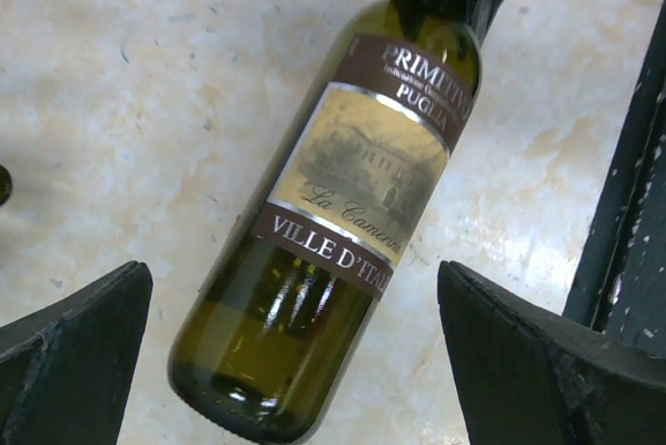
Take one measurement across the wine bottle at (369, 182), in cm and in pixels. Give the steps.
Actual size ≈ 6.6 cm
Endpoints: (284, 139), (422, 209)
Apparent size = √((422 − 284)² + (209 − 139)²) = 155 px
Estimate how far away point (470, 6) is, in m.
0.24
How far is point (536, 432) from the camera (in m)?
0.09
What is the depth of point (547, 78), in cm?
34.2
